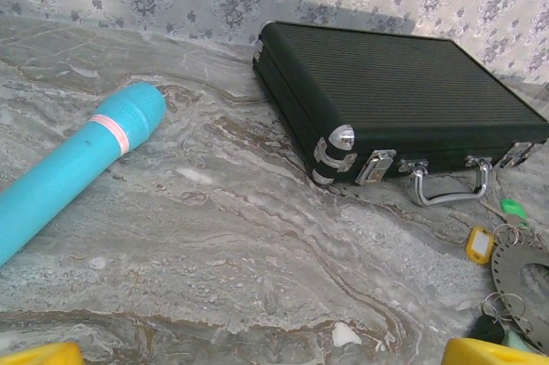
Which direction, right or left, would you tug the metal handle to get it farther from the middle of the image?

right

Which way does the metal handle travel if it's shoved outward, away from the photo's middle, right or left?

right

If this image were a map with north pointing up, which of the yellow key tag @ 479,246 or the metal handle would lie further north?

the metal handle

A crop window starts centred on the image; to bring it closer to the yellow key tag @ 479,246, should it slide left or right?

right

